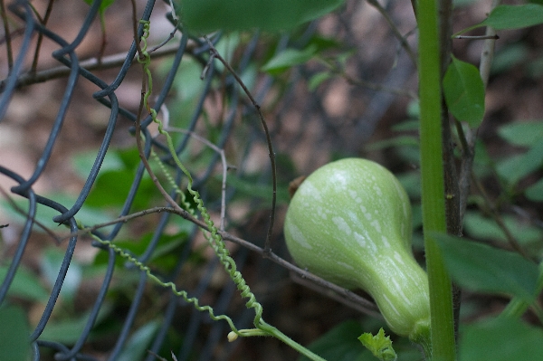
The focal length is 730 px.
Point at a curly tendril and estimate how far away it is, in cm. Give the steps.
Pixel: (204, 213)
Opposite edges: (142, 20), (240, 335)
Span in pixels = sqrt((240 - 142)^2 + (335 - 20)^2) = 330 px
Physical span ≈ 15.8 cm
Distance from the camera = focal length * physical span / span in pixels = 730 * 15.8 / 330 = 35.0 cm
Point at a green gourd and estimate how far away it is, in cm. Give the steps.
Pixel: (362, 240)
Opposite edges: (315, 171), (429, 337)
Span in pixels = sqrt((429 - 315)^2 + (337 - 171)^2) = 201 px
Physical span ≈ 10.7 cm
Distance from the camera = focal length * physical span / span in pixels = 730 * 10.7 / 201 = 38.9 cm
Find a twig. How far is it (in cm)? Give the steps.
Pixel: (248, 245)
Opposite edges: (69, 234), (376, 308)
Span in pixels = sqrt((376 - 69)^2 + (308 - 234)^2) = 316 px
Physical span ≈ 16.4 cm
Distance from the camera = focal length * physical span / span in pixels = 730 * 16.4 / 316 = 37.9 cm
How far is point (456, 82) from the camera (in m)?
0.330
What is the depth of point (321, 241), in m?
0.389
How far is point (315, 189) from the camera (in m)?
0.398
